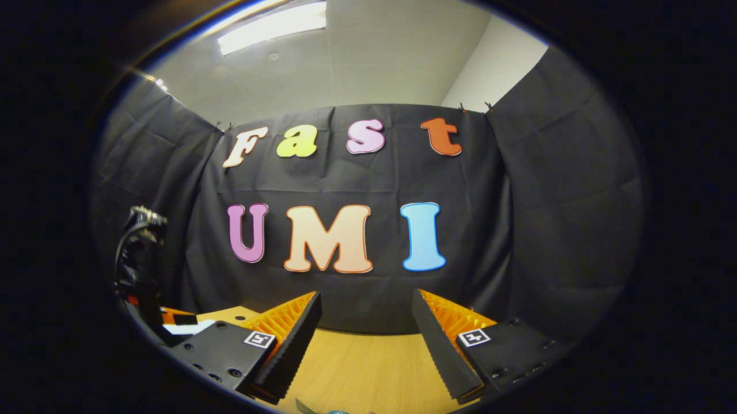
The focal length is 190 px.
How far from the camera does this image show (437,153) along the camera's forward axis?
840 mm

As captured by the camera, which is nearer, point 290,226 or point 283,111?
point 290,226

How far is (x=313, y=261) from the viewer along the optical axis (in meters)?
0.723

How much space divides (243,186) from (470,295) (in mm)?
1291

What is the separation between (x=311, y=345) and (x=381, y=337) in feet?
0.989

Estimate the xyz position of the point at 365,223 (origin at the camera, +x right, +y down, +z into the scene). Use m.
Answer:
(-0.014, 0.055, 0.776)

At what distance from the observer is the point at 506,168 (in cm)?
75.4

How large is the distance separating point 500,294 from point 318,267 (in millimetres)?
883

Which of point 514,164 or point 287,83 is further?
point 287,83

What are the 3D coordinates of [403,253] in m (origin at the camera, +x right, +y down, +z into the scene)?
(0.144, 0.195, 0.731)

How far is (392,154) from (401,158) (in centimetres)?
5.0

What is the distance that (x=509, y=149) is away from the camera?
714 mm

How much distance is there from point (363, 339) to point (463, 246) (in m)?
0.622

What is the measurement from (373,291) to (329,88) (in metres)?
2.564

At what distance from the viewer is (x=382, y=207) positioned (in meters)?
0.792

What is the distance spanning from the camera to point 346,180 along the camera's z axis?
839mm

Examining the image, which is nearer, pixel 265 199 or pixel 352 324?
pixel 352 324

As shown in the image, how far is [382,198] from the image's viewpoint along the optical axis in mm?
806

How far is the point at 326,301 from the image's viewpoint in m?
0.679

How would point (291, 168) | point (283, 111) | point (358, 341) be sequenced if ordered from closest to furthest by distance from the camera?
point (358, 341) → point (291, 168) → point (283, 111)

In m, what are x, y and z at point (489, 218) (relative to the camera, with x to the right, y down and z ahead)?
(0.557, 0.033, 0.727)

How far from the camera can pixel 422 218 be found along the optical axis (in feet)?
2.500

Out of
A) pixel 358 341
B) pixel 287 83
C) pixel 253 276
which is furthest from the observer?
pixel 287 83
